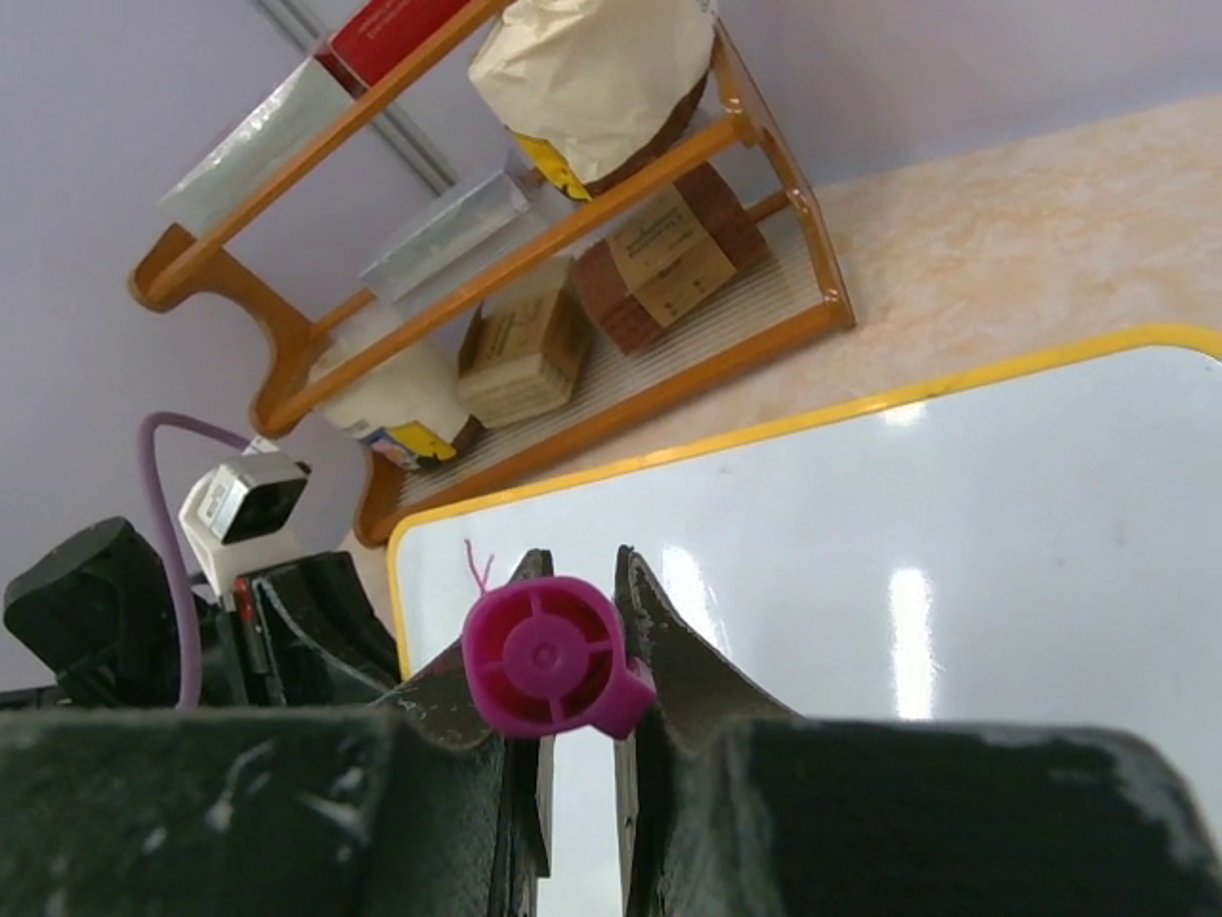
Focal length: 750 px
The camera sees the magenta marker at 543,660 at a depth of 7cm.
